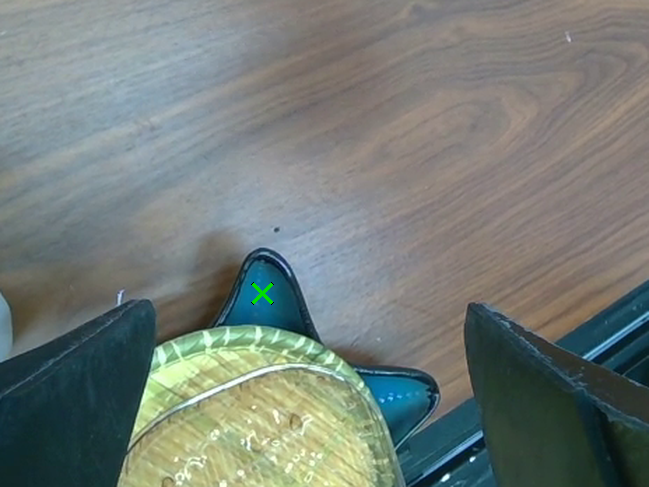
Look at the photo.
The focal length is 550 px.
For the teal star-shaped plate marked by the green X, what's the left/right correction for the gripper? 28 mm left
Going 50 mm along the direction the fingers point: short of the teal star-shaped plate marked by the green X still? yes
